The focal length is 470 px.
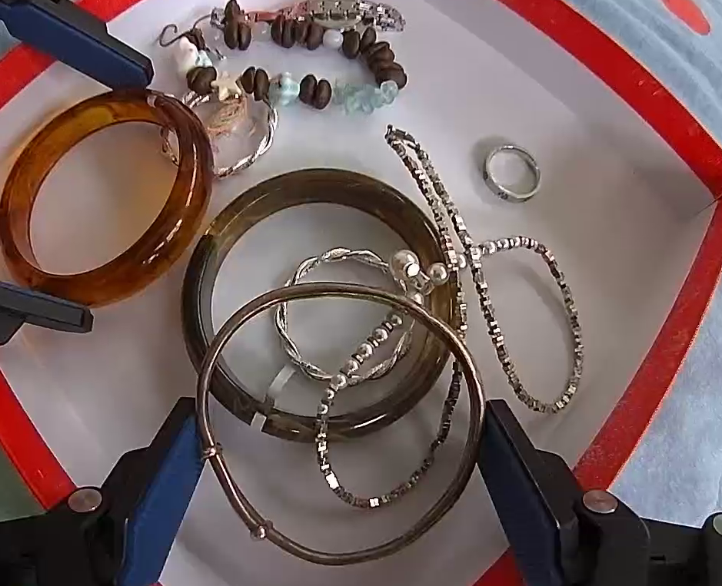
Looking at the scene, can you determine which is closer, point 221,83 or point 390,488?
point 390,488

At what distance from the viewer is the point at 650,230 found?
149 millimetres

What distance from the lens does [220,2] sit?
6.16 inches

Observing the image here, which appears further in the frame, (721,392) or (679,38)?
(679,38)

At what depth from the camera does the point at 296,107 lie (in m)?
0.147

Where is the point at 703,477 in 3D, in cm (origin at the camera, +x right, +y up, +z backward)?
(12.4, -6.7, -12.8)

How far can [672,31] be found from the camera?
0.657ft

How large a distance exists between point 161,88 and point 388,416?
0.425 ft

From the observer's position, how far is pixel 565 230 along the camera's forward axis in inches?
5.79

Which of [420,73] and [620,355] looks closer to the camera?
[620,355]

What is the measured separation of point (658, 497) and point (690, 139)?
120 millimetres

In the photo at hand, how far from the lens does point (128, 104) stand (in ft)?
0.432

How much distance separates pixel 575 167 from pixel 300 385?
121 millimetres

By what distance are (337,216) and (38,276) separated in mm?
89

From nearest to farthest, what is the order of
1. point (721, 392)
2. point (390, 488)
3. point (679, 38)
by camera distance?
point (390, 488) < point (721, 392) < point (679, 38)

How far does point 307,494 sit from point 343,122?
0.371ft

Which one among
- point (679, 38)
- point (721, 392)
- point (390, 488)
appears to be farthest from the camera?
point (679, 38)

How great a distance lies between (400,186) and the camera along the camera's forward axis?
0.143m

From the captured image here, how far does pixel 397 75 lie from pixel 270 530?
144 millimetres

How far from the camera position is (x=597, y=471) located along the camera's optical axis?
3.77 inches

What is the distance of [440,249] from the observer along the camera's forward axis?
0.131 metres

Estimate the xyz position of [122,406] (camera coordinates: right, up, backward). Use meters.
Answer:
(-0.064, -0.031, -0.114)

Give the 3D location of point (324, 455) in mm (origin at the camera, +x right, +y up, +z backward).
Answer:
(-9, -39, -110)
